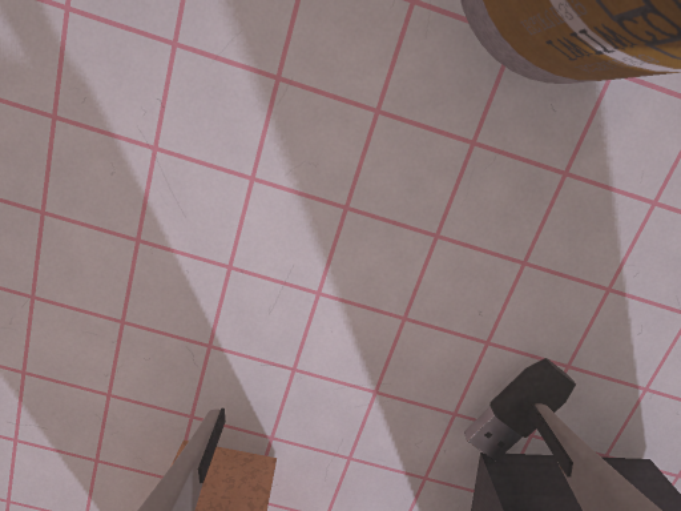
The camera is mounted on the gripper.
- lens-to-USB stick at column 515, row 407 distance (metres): 0.132
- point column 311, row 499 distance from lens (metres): 0.153
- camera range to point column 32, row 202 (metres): 0.123
